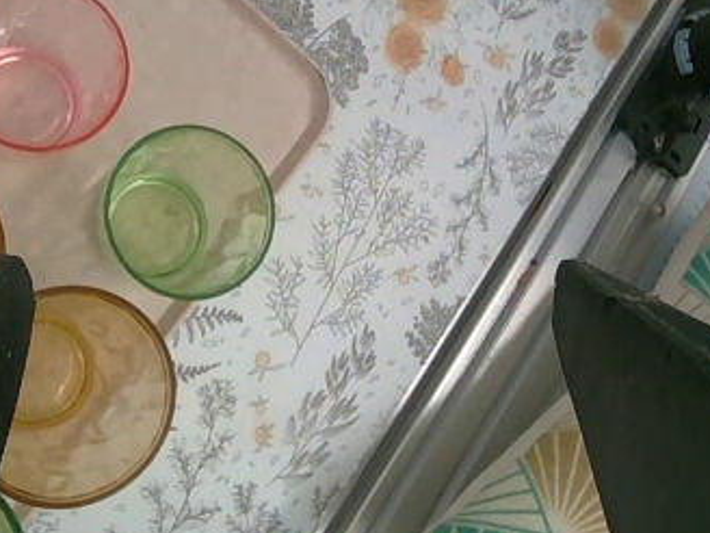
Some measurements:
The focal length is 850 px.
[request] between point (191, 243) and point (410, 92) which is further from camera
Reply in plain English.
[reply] The farther one is point (410, 92).
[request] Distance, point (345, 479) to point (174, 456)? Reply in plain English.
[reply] Close to 107 millimeters.
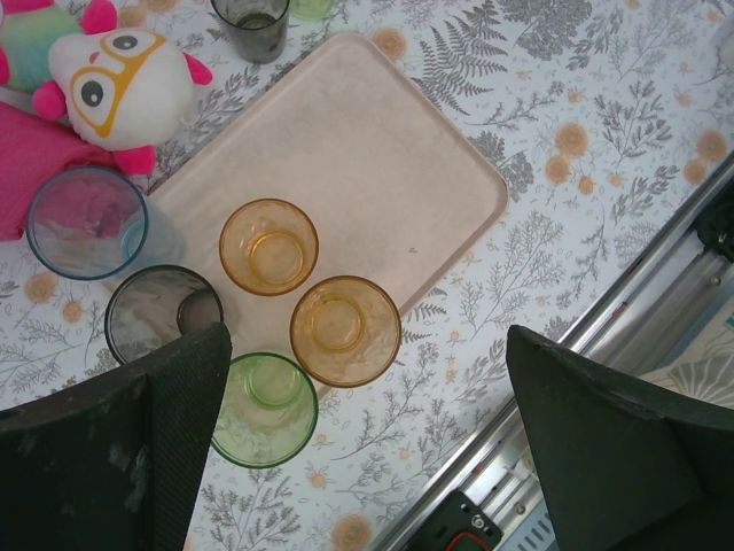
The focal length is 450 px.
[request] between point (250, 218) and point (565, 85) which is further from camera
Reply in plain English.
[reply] The farther one is point (565, 85).
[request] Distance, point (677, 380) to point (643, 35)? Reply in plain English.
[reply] Close to 413 millimeters.
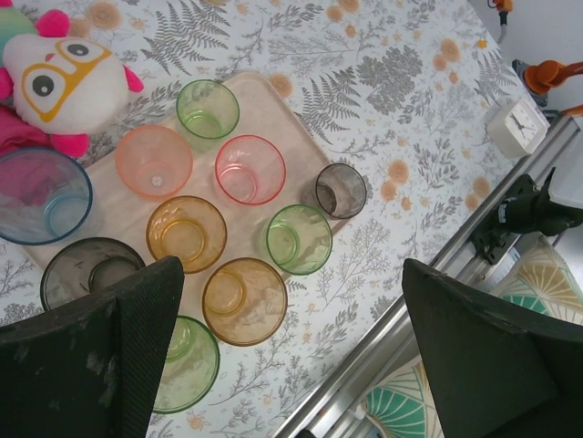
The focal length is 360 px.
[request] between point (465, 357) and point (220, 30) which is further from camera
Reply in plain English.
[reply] The farther one is point (220, 30).
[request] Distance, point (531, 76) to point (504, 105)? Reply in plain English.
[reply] Close to 151 millimeters.
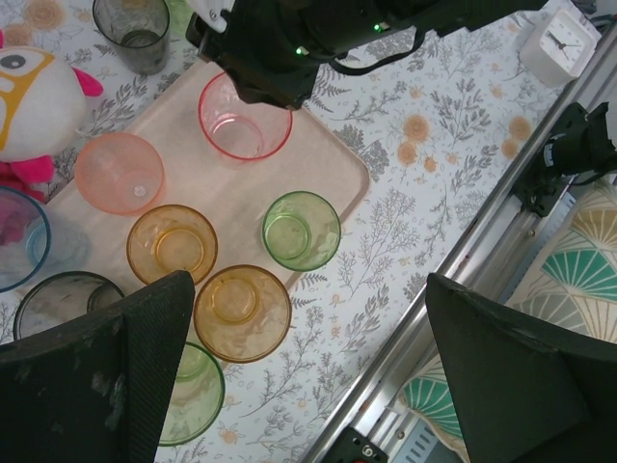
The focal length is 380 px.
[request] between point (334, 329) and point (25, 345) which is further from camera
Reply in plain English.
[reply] The farther one is point (334, 329).
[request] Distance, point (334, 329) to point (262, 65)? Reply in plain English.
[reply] Close to 333 millimeters.
